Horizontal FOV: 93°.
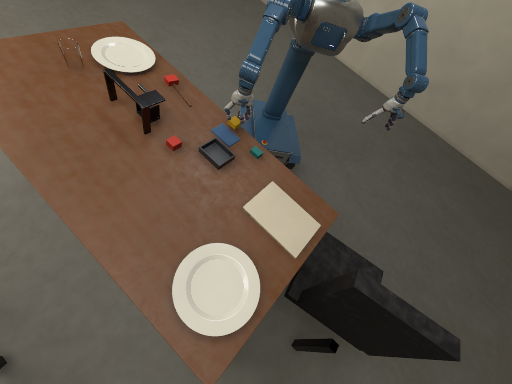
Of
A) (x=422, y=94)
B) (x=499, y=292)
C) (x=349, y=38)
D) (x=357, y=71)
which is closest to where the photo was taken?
(x=349, y=38)

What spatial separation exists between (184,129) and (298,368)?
4.818ft

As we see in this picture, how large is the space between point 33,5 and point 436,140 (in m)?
4.819

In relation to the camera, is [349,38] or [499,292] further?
[499,292]

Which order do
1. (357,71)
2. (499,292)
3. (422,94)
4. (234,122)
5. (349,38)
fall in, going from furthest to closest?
(357,71) > (422,94) > (499,292) > (349,38) > (234,122)

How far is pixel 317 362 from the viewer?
1.460 meters

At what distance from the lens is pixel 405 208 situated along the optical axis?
2409 mm

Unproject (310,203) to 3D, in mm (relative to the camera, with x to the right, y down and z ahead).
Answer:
(242, 51, 1073)

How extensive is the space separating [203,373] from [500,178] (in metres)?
4.308

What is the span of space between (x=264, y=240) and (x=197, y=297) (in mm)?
307

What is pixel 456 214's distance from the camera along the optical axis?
260.6 centimetres

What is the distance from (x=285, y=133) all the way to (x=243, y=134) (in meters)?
0.943

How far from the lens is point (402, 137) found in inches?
121.36

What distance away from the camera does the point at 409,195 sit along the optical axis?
8.306ft

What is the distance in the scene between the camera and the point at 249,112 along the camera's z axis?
3.526 feet

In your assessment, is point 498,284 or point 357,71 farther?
point 357,71

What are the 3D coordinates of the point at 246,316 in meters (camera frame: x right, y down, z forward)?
(-0.029, 0.386, 0.748)

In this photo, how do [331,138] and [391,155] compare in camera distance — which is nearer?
[331,138]

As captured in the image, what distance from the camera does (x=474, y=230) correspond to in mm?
2559

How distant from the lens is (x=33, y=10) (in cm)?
226.0

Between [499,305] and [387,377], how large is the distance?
1.448m

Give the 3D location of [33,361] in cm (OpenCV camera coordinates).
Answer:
(-102.1, 77.8, 110.8)

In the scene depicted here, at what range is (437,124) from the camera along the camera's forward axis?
3332 mm
